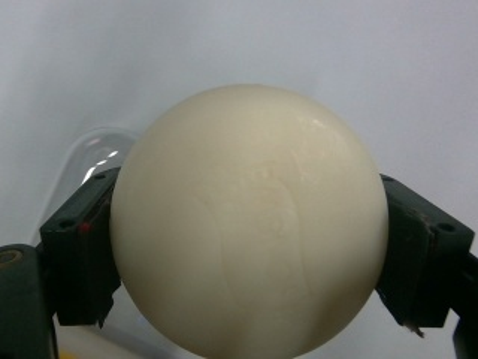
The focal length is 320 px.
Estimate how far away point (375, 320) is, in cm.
16.7
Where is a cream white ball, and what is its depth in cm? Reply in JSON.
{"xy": [250, 214], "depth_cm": 6.9}
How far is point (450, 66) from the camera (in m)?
0.157
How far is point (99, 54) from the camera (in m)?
0.161
